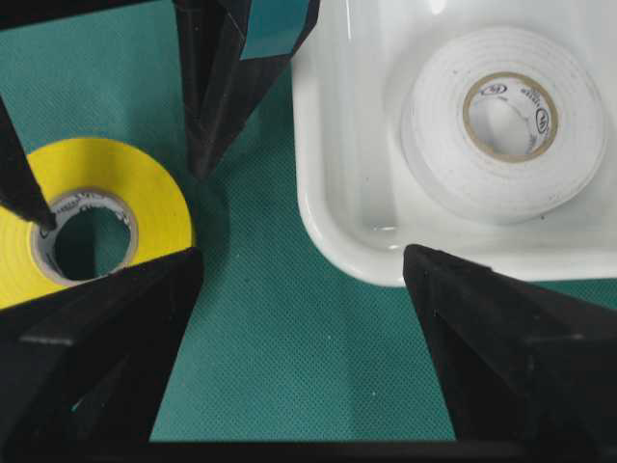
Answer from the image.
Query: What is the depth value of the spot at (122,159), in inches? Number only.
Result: 8.9
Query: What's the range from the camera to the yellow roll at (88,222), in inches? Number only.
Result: 9.5
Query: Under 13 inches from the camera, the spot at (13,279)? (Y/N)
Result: Y
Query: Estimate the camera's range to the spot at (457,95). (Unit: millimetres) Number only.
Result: 240
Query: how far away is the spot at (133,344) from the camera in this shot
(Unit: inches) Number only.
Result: 4.4
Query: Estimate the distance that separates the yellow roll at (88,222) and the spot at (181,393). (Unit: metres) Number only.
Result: 0.074
